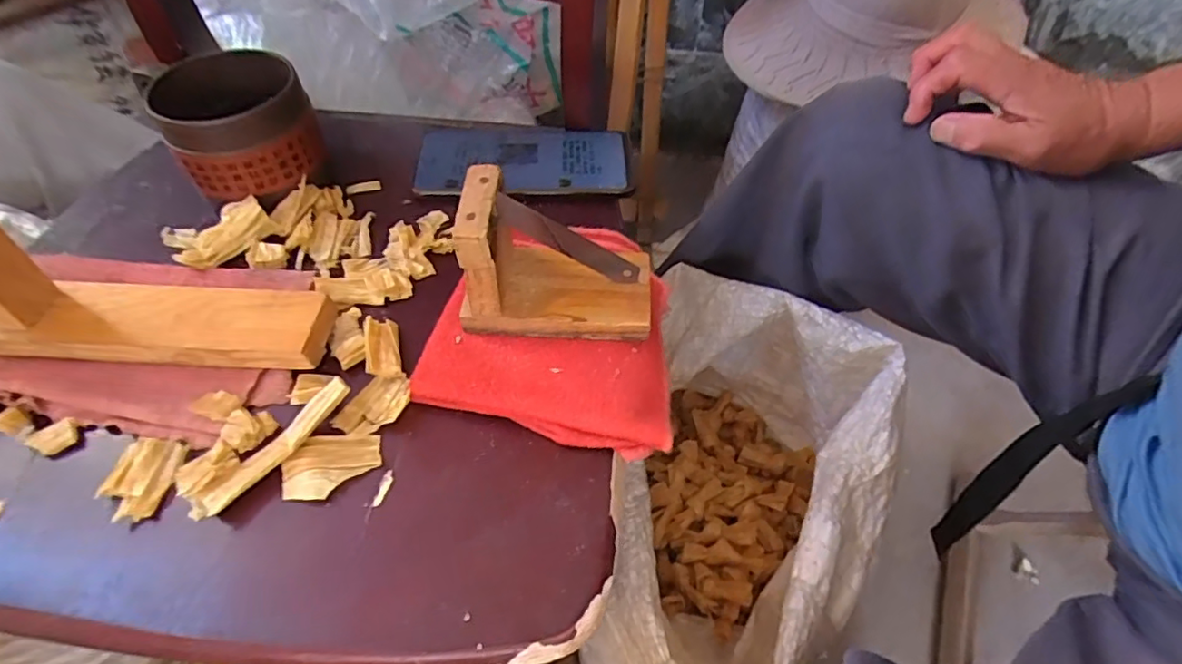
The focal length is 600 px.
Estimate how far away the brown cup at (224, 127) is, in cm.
42.1
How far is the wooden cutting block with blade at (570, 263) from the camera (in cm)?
34.7
